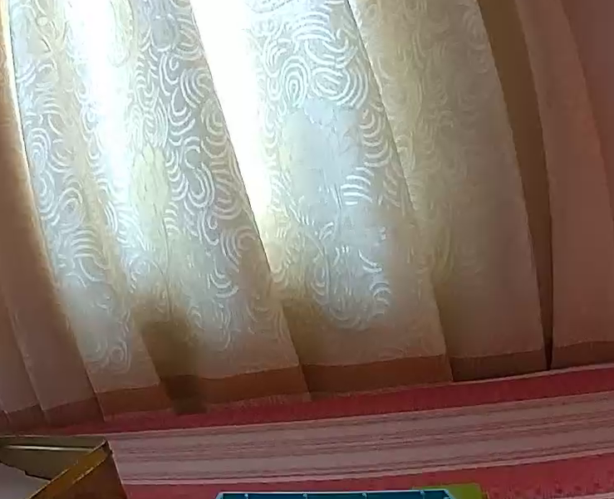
Prompt: Estimate, in the real 3D scene, the distance from the point at x=356, y=48 to the point at x=461, y=400.
1: 22.7 inches
2: 61.2 inches
3: 13.8 inches
4: 37.3 inches
Response: 3

Prompt: Are the camera and the point at x=459, y=284 less than 10 inches apart?
1: Yes
2: No
Response: 2

Prompt: Tell me the distance between the camera and the point at x=573, y=379.
1: 8.5 inches
2: 17.5 inches
3: 4.1 inches
Response: 2

Prompt: What depth would a depth sensor at the camera report for the point at x=154, y=65?
1: 5.4 inches
2: 12.6 inches
3: 8.3 inches
4: 19.3 inches
Response: 4

Prompt: What is the distance between the camera and the point at x=356, y=48?
1: 18.4 inches
2: 10.3 inches
3: 3.2 inches
4: 5.8 inches
Response: 1

